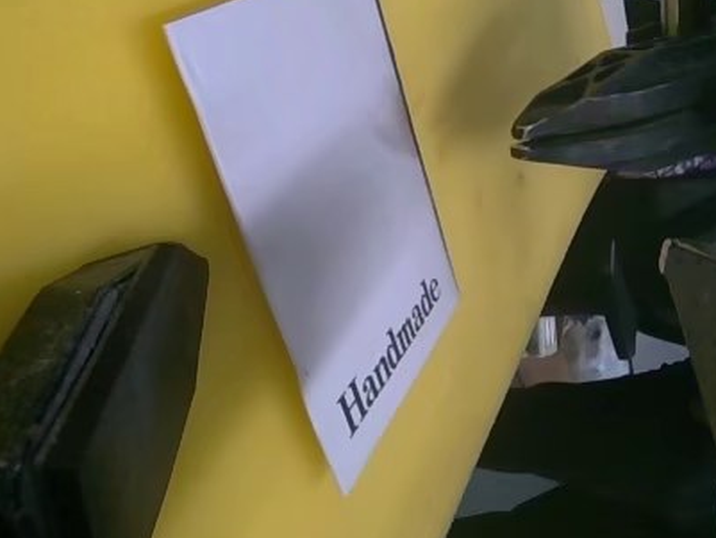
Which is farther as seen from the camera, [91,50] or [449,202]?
[449,202]

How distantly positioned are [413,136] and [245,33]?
5.7 cm

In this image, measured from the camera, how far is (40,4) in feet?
0.280

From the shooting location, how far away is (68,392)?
63mm

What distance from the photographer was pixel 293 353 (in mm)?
116

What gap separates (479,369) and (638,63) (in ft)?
0.291

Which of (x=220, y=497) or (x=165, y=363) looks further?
(x=220, y=497)

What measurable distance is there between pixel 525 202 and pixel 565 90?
0.069 m

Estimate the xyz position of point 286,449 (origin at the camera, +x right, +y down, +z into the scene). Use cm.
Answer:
(-1.2, 3.0, 12.1)

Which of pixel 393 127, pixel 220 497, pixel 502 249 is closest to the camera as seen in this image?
pixel 220 497

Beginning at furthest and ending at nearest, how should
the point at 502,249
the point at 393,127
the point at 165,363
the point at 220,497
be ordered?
the point at 502,249, the point at 393,127, the point at 220,497, the point at 165,363

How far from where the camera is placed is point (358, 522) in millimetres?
139

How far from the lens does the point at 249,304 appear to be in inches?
4.39

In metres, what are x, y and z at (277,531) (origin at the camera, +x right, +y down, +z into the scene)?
(-0.013, 0.042, 0.119)

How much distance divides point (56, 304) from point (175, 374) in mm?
18

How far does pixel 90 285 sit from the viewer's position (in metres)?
0.075

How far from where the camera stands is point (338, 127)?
128mm

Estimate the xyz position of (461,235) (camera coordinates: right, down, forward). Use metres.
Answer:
(0.026, -0.009, 0.181)

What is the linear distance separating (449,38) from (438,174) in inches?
1.57

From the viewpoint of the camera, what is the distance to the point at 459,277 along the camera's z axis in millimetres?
180

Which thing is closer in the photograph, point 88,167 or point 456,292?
point 88,167

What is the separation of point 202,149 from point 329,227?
29 millimetres

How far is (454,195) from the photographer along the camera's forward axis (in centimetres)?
17.7
